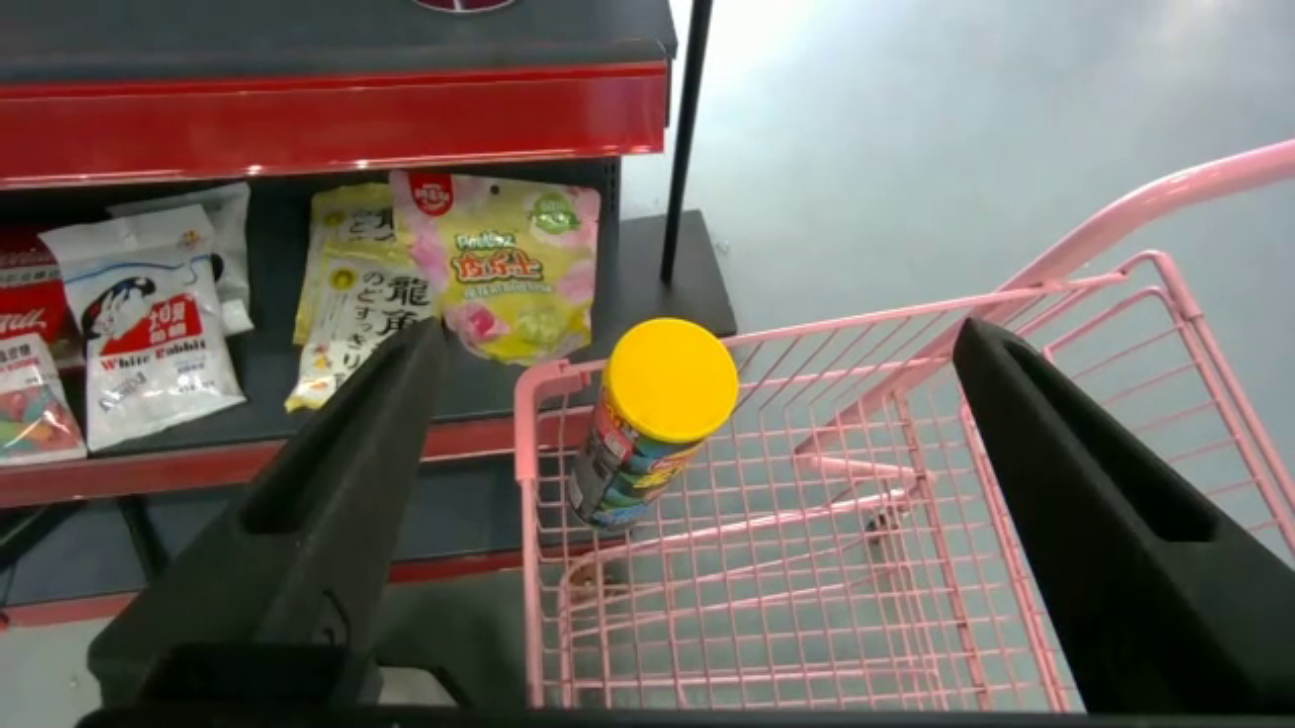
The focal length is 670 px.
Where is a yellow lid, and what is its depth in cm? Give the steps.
Pixel: (672, 373)
Edge pixels: (629, 423), (714, 338)
Apparent span = √((714 - 629)² + (423 - 338)²) = 120 px
True span ≈ 6.1 cm
Depth = focal length · true span / apparent span = 670 · 6.1 / 120 = 34.1 cm
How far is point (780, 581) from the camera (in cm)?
104.6
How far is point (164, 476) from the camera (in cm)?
63.1
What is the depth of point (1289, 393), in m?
1.314
